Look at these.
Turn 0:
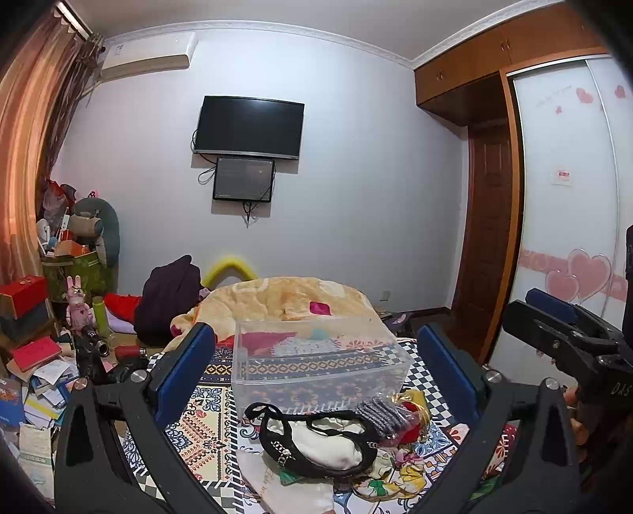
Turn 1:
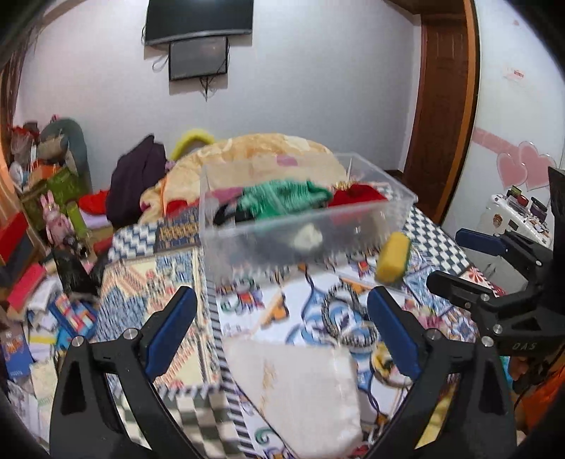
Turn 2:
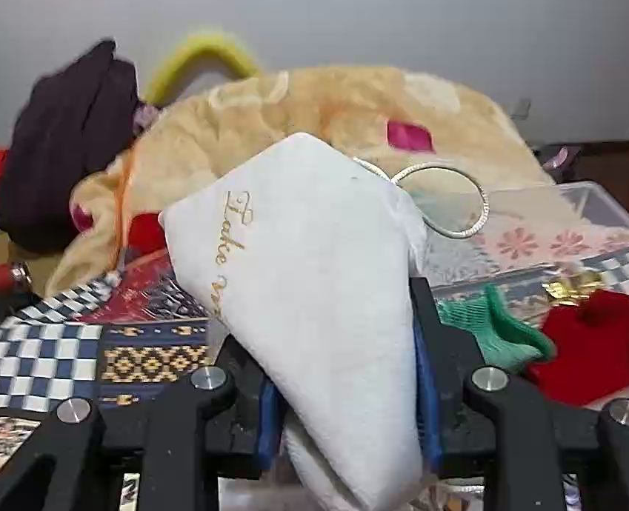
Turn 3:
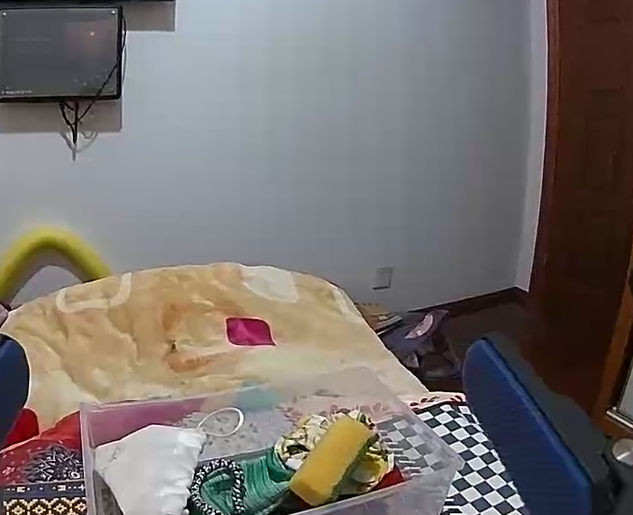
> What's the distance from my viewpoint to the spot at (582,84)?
The camera is separated from the spot at (582,84) by 2.04 meters.
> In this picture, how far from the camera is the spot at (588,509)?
The photo places the spot at (588,509) at a depth of 0.07 meters.
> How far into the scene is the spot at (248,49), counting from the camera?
Measured from the camera, the spot at (248,49) is 1.65 meters away.
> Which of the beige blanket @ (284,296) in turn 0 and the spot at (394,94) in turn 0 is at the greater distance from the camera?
Depth comparison of the beige blanket @ (284,296) in turn 0 and the spot at (394,94) in turn 0: the farther is the spot at (394,94) in turn 0.
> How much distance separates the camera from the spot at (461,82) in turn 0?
As far as I can tell, the spot at (461,82) in turn 0 is 1.25 meters from the camera.
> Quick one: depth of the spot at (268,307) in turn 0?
The spot at (268,307) in turn 0 lies at roughly 0.90 meters from the camera.
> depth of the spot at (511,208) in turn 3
Relative to the camera, the spot at (511,208) in turn 3 sits at a depth of 2.44 meters.
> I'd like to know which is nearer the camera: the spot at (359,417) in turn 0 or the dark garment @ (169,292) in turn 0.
Depth-wise, of the spot at (359,417) in turn 0 and the dark garment @ (169,292) in turn 0, the nearer is the spot at (359,417) in turn 0.
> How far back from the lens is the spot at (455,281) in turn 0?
Measured from the camera, the spot at (455,281) in turn 0 is 2.24 meters away.
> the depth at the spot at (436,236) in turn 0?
The distance from the camera to the spot at (436,236) in turn 0 is 2.12 meters.
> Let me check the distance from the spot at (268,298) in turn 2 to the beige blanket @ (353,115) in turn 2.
The vector from the spot at (268,298) in turn 2 to the beige blanket @ (353,115) in turn 2 has a length of 0.70 meters.
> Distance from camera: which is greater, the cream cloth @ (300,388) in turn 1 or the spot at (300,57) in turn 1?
Between the cream cloth @ (300,388) in turn 1 and the spot at (300,57) in turn 1, the greater distance from the camera belongs to the spot at (300,57) in turn 1.
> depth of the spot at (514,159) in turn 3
The camera sees the spot at (514,159) in turn 3 at a depth of 2.36 meters.
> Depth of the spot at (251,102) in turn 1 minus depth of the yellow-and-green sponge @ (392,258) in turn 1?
How much farther the spot at (251,102) in turn 1 is than the yellow-and-green sponge @ (392,258) in turn 1 from the camera: 1.16 meters.
